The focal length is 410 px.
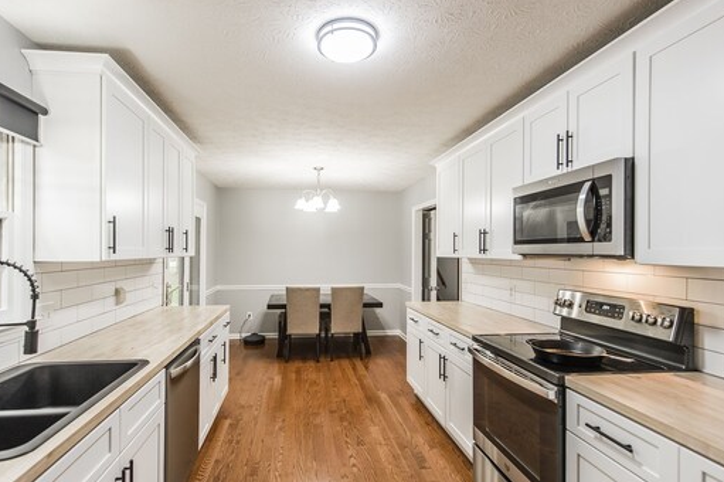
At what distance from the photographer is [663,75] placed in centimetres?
155

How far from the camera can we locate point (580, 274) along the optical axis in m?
2.37

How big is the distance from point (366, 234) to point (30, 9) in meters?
5.11

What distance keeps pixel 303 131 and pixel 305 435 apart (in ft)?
7.87

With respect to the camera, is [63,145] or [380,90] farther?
[380,90]

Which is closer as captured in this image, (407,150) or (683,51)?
(683,51)

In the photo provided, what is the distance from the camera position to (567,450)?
1548mm

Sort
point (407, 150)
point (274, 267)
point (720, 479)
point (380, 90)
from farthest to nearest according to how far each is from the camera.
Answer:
point (274, 267)
point (407, 150)
point (380, 90)
point (720, 479)

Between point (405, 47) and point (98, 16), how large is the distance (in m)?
1.37

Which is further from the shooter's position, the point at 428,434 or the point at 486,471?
the point at 428,434

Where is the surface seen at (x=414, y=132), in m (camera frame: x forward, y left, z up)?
(3.47, -0.44, 0.90)

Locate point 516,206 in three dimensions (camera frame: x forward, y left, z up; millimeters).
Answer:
(2446, -925, 204)

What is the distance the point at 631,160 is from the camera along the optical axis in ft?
5.54

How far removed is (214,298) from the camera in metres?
6.09

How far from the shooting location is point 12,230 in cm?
186

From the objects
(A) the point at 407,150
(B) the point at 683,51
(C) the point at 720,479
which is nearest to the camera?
(C) the point at 720,479

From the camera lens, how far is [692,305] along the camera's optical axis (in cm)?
168

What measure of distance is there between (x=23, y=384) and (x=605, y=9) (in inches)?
112

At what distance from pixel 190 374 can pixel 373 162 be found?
3009mm

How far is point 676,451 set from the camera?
111 cm

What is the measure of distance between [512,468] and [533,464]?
21cm

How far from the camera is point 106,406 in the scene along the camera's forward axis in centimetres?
132

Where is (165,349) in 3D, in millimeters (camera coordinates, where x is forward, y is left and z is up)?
(2039, 977, -542)
